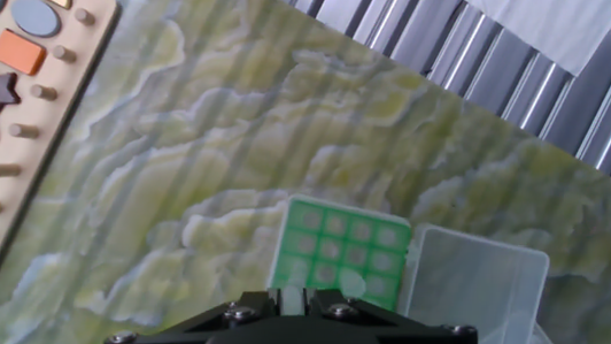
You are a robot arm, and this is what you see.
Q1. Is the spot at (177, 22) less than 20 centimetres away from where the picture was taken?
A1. no

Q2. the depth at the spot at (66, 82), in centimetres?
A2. 46.7 centimetres

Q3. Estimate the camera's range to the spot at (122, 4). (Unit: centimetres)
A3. 47.2 centimetres

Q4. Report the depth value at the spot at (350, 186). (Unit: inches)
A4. 19.0 inches

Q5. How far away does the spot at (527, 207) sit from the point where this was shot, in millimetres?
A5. 487 millimetres

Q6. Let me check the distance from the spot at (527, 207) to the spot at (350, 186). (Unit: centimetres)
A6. 16.5 centimetres

